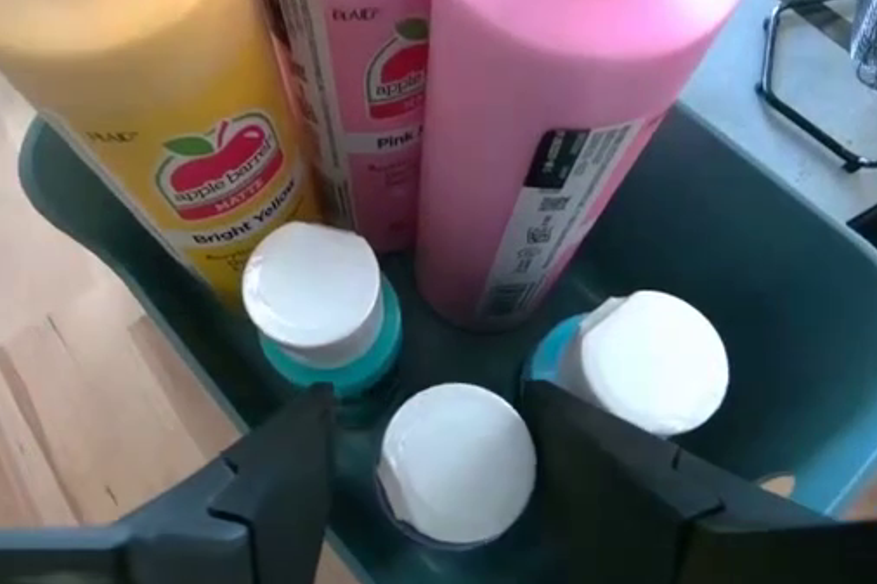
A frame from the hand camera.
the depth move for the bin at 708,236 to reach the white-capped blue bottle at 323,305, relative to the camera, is closer
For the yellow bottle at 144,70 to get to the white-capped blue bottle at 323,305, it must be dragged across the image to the right.
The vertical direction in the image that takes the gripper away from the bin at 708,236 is down.
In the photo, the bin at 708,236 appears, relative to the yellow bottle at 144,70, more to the right.
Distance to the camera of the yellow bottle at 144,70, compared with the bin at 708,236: closer.
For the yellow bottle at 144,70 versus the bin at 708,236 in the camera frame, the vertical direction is up.
